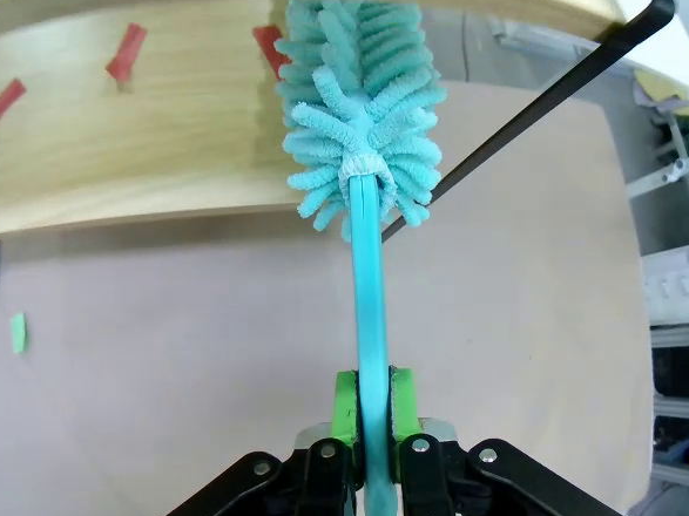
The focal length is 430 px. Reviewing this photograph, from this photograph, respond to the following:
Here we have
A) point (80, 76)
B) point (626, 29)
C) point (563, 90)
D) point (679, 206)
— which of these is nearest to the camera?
point (626, 29)

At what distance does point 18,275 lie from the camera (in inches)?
13.49

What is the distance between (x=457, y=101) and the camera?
0.48 meters

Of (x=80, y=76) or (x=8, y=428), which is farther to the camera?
(x=8, y=428)

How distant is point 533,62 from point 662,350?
1.38 m

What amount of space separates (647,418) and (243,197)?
604mm

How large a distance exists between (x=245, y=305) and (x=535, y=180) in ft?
1.21

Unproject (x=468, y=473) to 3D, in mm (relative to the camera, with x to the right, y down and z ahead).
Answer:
(31, 53, 92)

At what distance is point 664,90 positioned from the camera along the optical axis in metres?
1.78

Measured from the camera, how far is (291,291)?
399 mm

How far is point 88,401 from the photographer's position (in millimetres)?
339

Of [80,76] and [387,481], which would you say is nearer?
[387,481]

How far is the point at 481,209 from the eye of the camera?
458mm

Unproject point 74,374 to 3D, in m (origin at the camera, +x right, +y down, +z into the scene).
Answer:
(-0.259, 0.110, 0.341)

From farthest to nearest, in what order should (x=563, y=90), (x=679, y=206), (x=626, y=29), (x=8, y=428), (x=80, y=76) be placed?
(x=679, y=206) → (x=8, y=428) → (x=80, y=76) → (x=563, y=90) → (x=626, y=29)

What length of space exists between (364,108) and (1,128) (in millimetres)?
257

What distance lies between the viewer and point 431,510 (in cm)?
7.9

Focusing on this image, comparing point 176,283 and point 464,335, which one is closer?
point 176,283

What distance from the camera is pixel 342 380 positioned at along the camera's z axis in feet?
0.43

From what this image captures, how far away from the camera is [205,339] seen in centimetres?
37.5

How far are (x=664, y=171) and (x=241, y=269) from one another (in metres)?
1.56

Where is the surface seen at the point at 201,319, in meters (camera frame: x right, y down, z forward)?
(-0.133, 0.056, 0.377)

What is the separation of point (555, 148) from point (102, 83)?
51.2 cm
